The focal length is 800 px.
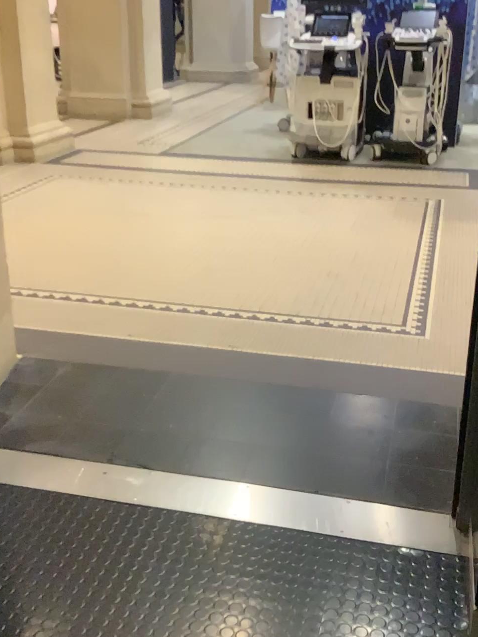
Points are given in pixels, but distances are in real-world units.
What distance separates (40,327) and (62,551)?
145cm

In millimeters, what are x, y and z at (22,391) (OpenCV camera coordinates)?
(-749, 249, 2789)

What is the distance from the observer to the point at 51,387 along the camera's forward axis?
2828mm

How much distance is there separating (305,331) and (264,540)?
1.35 meters

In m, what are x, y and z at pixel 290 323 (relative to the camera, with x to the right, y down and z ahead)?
(0.22, 0.02, 3.34)

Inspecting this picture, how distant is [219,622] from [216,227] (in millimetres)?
3142

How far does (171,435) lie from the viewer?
8.27 feet

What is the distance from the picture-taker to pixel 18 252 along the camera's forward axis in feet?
14.0

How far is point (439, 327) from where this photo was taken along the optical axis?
3.28 m

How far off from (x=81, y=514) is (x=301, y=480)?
61 centimetres

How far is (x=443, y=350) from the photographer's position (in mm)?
3085

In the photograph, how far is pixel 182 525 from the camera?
2099 millimetres

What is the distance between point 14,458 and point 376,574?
1.09 metres

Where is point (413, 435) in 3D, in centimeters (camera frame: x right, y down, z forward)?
(55, 37, 251)

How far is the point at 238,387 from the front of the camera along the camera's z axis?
284cm

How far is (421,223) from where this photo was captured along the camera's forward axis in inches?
186

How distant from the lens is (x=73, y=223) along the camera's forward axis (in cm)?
480

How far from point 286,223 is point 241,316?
1.51 m
